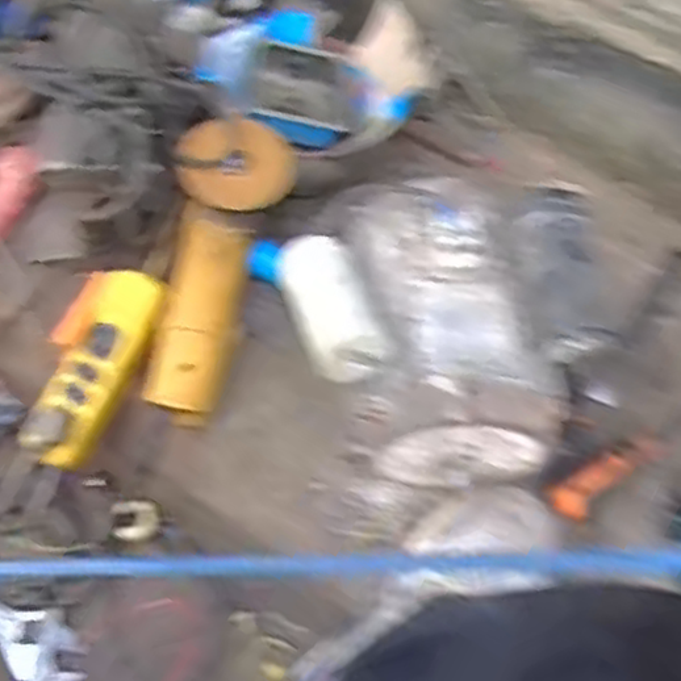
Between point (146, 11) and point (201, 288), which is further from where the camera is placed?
point (146, 11)

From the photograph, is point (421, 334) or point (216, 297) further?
point (216, 297)

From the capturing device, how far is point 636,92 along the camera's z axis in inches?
35.74

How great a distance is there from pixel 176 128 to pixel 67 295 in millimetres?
196

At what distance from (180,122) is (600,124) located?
0.436 meters

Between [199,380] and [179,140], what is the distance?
0.236 m

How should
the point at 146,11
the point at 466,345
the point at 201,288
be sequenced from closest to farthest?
the point at 466,345, the point at 201,288, the point at 146,11

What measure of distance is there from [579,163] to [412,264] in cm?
38.0

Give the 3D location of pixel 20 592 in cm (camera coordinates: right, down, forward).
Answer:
(-31.9, 25.1, 87.5)

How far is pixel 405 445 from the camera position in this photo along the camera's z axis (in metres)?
0.712

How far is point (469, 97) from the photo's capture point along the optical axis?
1027mm

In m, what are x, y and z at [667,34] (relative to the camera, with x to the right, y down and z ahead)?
(0.315, -0.297, 0.892)

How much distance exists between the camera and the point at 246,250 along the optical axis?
0.831 m

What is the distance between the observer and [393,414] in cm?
68.4

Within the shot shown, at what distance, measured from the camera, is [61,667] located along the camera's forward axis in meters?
0.842

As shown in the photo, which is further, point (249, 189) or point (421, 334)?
point (249, 189)

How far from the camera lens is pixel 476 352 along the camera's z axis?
2.229 ft

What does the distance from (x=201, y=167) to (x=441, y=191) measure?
0.792 feet

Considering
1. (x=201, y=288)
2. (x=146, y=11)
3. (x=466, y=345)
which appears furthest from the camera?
(x=146, y=11)

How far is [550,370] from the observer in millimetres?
692

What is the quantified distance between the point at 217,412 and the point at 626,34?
0.535 meters

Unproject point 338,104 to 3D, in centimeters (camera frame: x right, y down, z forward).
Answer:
(-0.3, -25.1, 94.5)

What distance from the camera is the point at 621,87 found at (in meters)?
0.911
